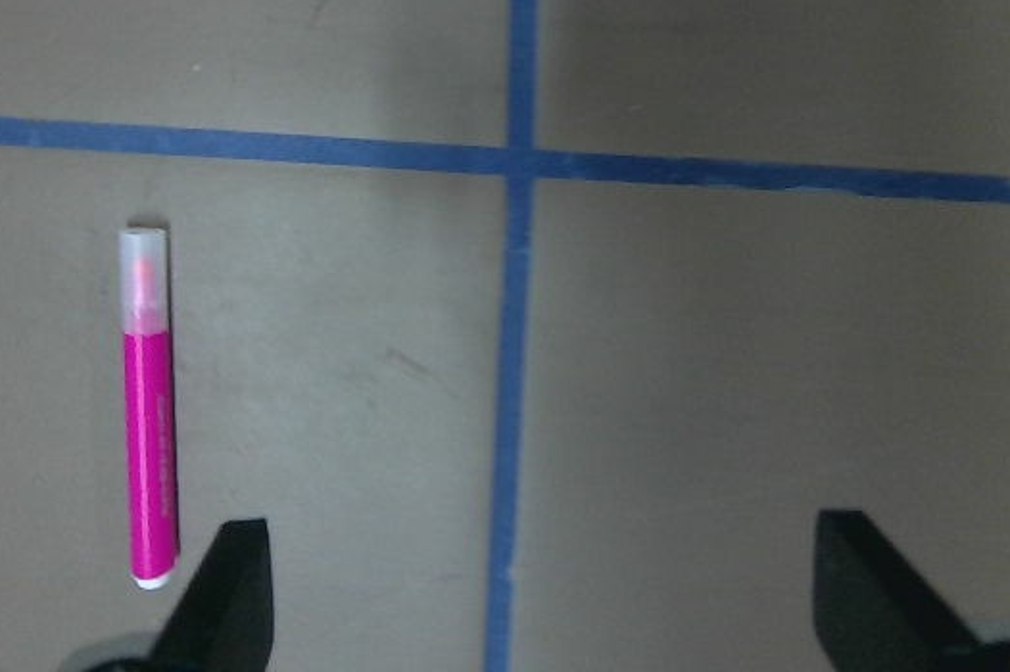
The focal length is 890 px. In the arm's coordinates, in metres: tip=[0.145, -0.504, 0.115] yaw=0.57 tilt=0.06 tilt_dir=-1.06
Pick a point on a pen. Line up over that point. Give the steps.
Pen: at (146, 413)
Spot straight below the gripper: (506, 321)
Offset right in the picture ≈ -0.121 m
Offset up in the picture ≈ -0.032 m
Picture right, in the arm's axes = (cos(yaw), sin(yaw)) = (cos(0.57), sin(0.57)) = (0.842, 0.540)
Picture up, in the arm's axes = (-sin(yaw), cos(yaw)) = (-0.540, 0.842)
Move = offset right · picture right + offset up · picture up = -0.121 · (0.842, 0.540) + (-0.032) · (-0.540, 0.842) = (-0.085, -0.092) m
New position = tip + move = (0.145, -0.504) + (-0.085, -0.092) = (0.060, -0.596) m
Length of the move = √((-0.085)² + (-0.092)²) = 0.125 m
Already lined up (within 0.02 m)? 0.125 ≥ 0.02, so no
